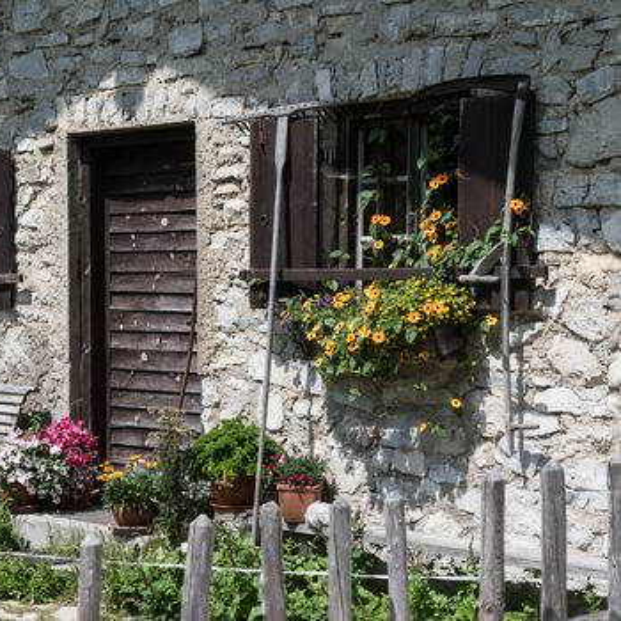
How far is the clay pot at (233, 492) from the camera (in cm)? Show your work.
Edge pixels: (211, 494), (254, 494)
Actual size: about 20.8 cm
Size in pixels = 254 - 211 = 43 px
Focal length: about 1340 px
Distance = focal length * actual size / size in pixels = 1340 * 20.8 / 43 = 648.2 cm
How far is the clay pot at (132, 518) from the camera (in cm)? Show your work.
Edge pixels: (111, 515), (153, 515)
Actual size: about 21.0 cm
Size in pixels = 153 - 111 = 42 px
Distance = focal length * actual size / size in pixels = 1340 * 21.0 / 42 = 670.0 cm
